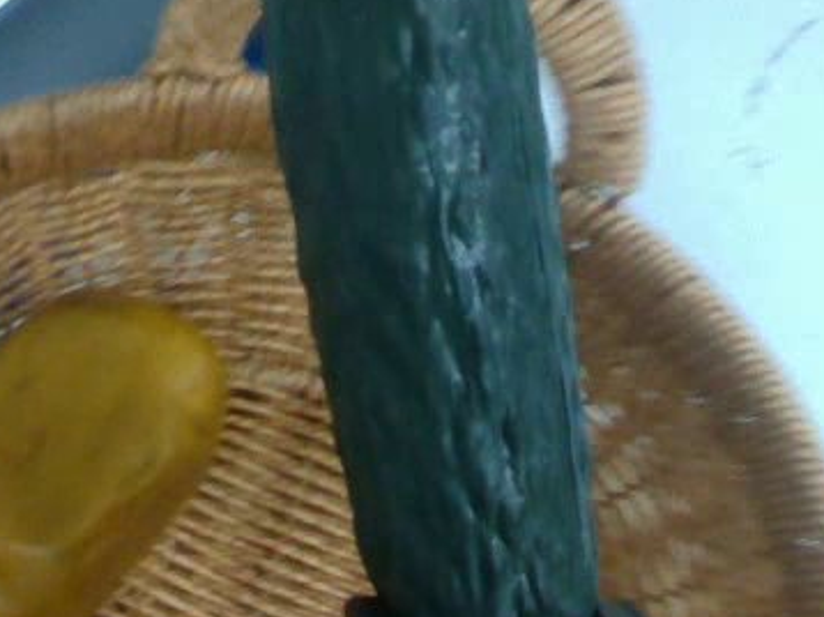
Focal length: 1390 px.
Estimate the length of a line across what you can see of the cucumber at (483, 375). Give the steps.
True size ≈ 2.9 cm
Edges: (330, 395), (576, 364)
Size in the image = √((576 - 330)² + (395 - 364)²) = 248 px
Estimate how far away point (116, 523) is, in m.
0.310
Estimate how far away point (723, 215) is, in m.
0.392
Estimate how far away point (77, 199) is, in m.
0.333
